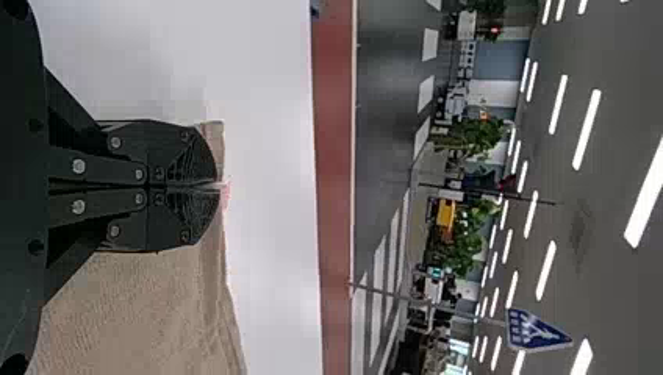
What's the camera's distance to point (535, 266)?
(A) 23 ft
(B) 7 ft
(C) 13 ft
Answer: A
How far off is point (429, 83) from whoever took this picture?
(A) 15 ft
(B) 9 ft
(C) 23 ft
Answer: C
Let me know the depth of point (421, 64).
(A) 35 ft
(B) 20 ft
Answer: B
what depth is point (577, 33) at
(A) 11 ft
(B) 22 ft
(C) 46 ft
Answer: B
how far away is point (569, 288) from the camera in this shot
(A) 16 ft
(B) 9 ft
Answer: A
In terms of distance to the camera, which is greater: point (144, 71) or point (369, 75)?
(A) point (144, 71)
(B) point (369, 75)
Answer: B
Tell me the distance between point (577, 33) and point (369, 75).
(A) 37 ft
(B) 20 ft
(C) 70 ft
(D) 10 ft
Answer: B
